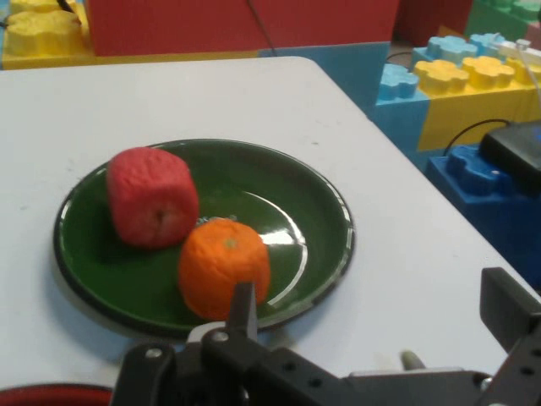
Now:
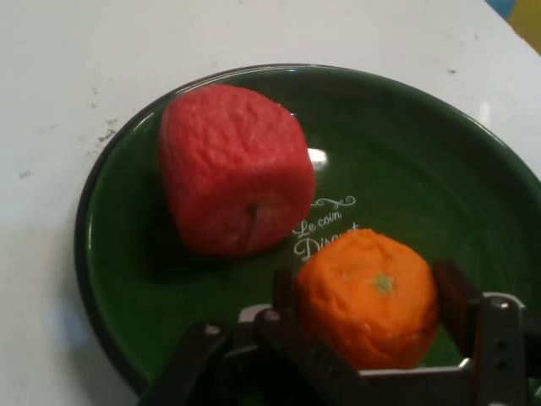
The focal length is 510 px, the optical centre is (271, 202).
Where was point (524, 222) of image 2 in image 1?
[330, 221]
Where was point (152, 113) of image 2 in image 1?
[104, 168]
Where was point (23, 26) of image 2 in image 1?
[24, 124]
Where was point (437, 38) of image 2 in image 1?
[309, 124]
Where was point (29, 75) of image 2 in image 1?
[27, 153]
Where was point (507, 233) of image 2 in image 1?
[322, 229]
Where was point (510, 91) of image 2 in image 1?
[354, 154]
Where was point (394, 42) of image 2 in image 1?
[279, 127]
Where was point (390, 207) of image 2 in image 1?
[257, 221]
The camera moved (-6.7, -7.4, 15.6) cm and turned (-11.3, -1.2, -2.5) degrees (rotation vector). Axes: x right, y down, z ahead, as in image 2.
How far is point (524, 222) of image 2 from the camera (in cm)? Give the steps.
In image 1: (330, 221)
Lens distortion: small
Without the rotation = (330, 221) rotated by (11.3, 1.2, 2.5) degrees = (343, 123)
Parallax in x = 343 - 524 = -181 px
Pixels from centre = 343 - 271 = 72 px
Depth = (focal length * move right - pixels from centre * move ahead) / parallax = (510 * (-6.7) - 72 * 15.6) / (-181) = (-3417 - 1123.2) / (-181) = -4540.2 / (-181) = 25.1 cm
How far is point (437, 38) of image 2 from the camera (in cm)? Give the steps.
In image 1: (309, 124)
Lens distortion: small
Without the rotation = (309, 124) rotated by (11.3, 1.2, 2.5) degrees = (328, 18)
Parallax in x = 328 - 437 = -109 px
Pixels from centre = 328 - 271 = 57 px
Depth = (focal length * move right - pixels from centre * move ahead) / parallax = (510 * (-6.7) - 57 * 15.6) / (-109) = (-3417 - 889.2) / (-109) = -4306.2 / (-109) = 39.5 cm
